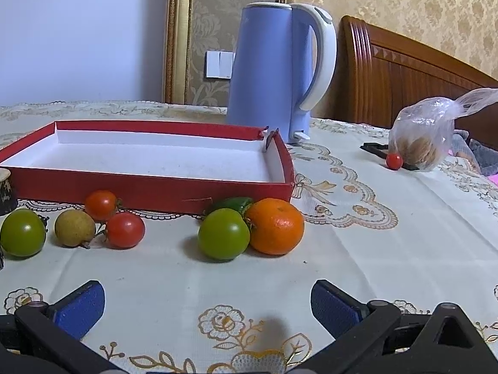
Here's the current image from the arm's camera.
[request] Compared with 2 centimeters, is the green fruit seen at x=224, y=233 wider? True or false?
[reply] true
[request] On the screen, which way vertically is the blue kettle from the green fruit seen at x=224, y=233? Up or down?
[reply] up
[request] is the green fruit seen at x=224, y=233 down or up from the red-walled tray seen at x=174, y=167 in the photo? one word answer
[reply] down
[request] What horizontal direction, left or right, takes the wooden headboard seen at x=391, y=70 to the red-walled tray seen at x=174, y=167 in this picture?
[reply] left
[request] Find the red-walled tray seen at x=174, y=167 in the image. Is the blue kettle to the right or left of it?
[reply] right
